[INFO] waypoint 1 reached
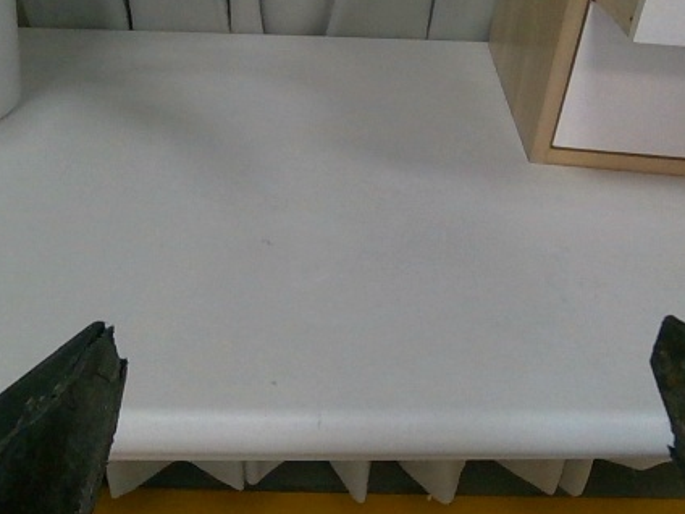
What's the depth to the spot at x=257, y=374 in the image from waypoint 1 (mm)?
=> Roughly 285 mm from the viewpoint.
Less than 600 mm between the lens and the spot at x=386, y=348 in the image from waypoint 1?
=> yes
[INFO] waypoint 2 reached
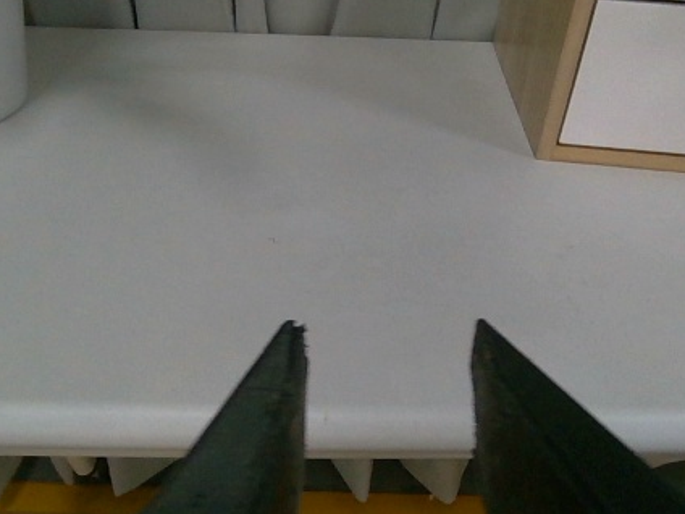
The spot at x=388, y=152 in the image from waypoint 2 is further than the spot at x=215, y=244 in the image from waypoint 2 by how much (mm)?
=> By about 98 mm.
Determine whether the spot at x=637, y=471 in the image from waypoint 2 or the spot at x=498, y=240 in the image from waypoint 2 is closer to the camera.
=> The spot at x=637, y=471 in the image from waypoint 2 is nearer the lens.
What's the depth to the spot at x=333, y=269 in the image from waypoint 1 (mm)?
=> Roughly 347 mm from the viewpoint.
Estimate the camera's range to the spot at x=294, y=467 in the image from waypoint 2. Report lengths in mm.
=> The spot at x=294, y=467 in the image from waypoint 2 sits about 85 mm away.
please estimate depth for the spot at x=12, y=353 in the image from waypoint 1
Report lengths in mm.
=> 286 mm from the camera.
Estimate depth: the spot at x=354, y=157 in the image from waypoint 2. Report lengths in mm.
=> Depth: 450 mm.
